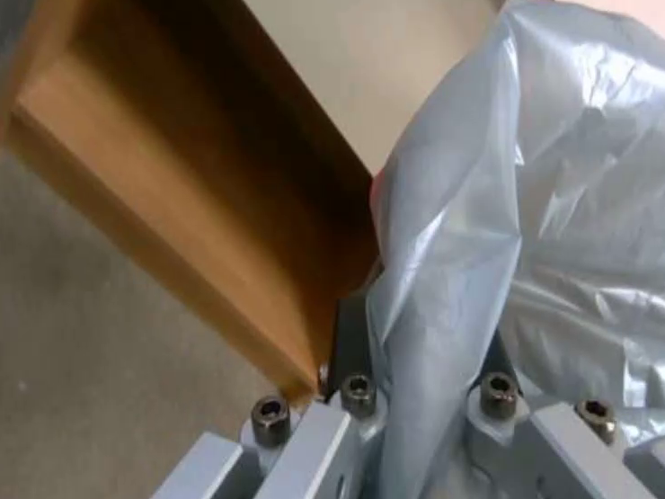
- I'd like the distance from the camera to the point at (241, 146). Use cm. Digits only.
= 58.7
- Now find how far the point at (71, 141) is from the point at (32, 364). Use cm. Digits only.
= 15.3
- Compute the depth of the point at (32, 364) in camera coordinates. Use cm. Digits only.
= 39.8
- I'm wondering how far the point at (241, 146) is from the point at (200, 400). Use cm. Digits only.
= 24.6
